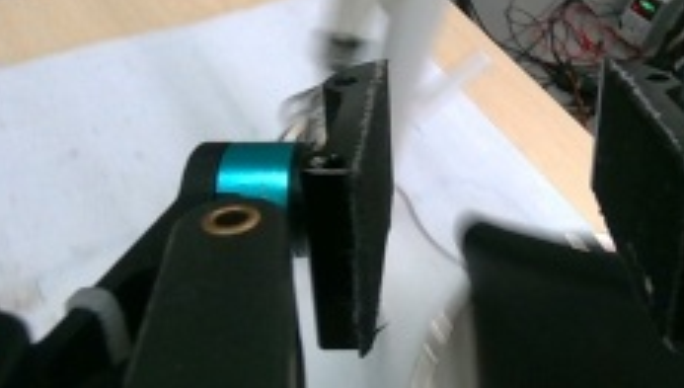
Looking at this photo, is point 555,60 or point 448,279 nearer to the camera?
point 448,279

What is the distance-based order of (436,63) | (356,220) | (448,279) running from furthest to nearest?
1. (436,63)
2. (448,279)
3. (356,220)

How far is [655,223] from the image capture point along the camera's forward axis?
0.09m

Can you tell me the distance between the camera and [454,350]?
0.22m

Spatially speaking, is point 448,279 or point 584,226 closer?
point 448,279

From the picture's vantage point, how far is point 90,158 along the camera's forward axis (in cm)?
35.1

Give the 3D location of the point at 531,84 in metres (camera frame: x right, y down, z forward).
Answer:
(0.133, -0.077, 0.433)

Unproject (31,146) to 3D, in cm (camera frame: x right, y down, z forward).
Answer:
(-15.4, -2.5, 35.1)

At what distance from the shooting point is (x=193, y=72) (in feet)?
1.30

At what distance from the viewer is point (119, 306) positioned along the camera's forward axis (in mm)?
77

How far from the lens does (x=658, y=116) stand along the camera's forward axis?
0.09 meters

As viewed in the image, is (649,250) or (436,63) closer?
(649,250)

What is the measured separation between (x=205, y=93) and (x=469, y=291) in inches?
8.86

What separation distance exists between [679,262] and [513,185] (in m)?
0.29

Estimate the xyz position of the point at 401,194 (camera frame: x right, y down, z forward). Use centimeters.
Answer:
(3.3, 0.0, 34.9)

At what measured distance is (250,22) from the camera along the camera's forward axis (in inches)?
16.91

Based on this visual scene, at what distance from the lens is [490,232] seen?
0.21 metres

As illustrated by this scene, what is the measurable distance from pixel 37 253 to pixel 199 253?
0.899 ft

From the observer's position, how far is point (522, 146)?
39.2cm

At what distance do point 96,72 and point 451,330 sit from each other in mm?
269

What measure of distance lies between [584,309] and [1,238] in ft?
0.85

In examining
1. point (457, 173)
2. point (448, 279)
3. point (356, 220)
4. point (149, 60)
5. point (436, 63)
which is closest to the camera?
point (356, 220)

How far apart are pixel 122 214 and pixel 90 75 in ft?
0.33
